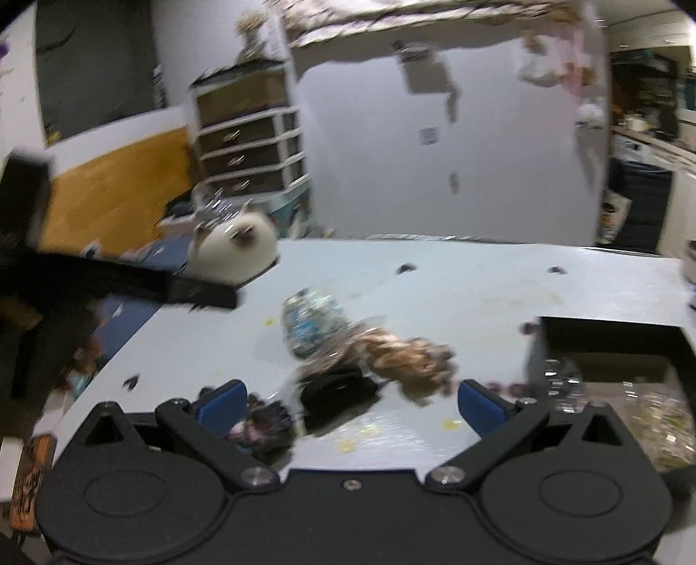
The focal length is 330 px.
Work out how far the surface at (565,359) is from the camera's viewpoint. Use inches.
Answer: Depth: 10.9 in.
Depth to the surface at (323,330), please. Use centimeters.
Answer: It's 37.8 cm away.
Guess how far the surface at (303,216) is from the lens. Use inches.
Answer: Roughly 47.8 in from the viewpoint.
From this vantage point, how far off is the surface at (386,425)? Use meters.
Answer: 0.285 m.
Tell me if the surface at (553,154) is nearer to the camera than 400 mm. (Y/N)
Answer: N
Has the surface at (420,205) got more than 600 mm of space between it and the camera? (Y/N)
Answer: Y
